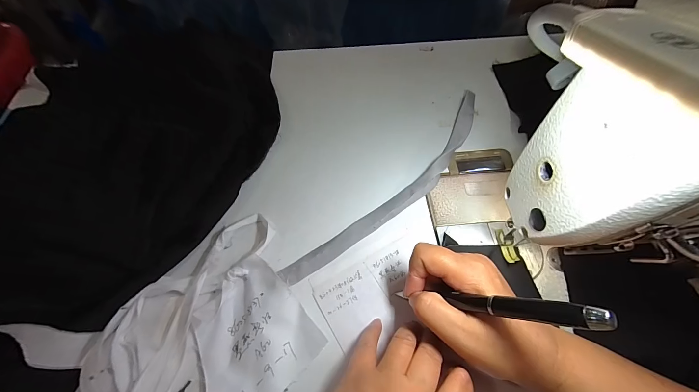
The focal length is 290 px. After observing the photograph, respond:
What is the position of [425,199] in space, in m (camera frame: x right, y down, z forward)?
(0.083, 0.003, 0.321)

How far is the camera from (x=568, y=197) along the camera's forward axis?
0.176m

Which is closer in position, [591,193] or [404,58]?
[591,193]

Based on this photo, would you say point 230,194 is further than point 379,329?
Yes

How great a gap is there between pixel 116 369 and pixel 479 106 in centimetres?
46.0

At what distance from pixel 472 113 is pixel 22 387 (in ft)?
1.640

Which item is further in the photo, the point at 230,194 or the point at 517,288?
the point at 230,194

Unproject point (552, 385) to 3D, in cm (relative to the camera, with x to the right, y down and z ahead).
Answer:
(13.4, 12.5, 19.5)

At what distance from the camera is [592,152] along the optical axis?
0.517ft

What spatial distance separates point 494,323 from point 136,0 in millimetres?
717

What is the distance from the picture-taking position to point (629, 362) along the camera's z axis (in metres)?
0.206

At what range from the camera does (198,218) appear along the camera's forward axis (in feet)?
0.939

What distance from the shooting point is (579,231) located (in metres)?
0.172

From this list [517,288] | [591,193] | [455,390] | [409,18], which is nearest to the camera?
[591,193]

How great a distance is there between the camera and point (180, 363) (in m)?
0.235

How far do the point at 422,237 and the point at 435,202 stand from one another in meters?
0.044

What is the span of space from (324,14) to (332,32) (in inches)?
1.58

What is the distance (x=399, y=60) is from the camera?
1.440 feet

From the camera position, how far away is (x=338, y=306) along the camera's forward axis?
0.870ft

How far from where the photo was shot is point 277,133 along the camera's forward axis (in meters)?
0.350

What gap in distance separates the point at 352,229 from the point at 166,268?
0.175m

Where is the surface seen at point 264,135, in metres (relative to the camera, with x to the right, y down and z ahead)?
(-0.098, -0.069, 0.340)

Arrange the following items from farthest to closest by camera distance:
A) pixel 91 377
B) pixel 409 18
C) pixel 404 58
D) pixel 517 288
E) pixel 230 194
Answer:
pixel 409 18
pixel 404 58
pixel 230 194
pixel 517 288
pixel 91 377
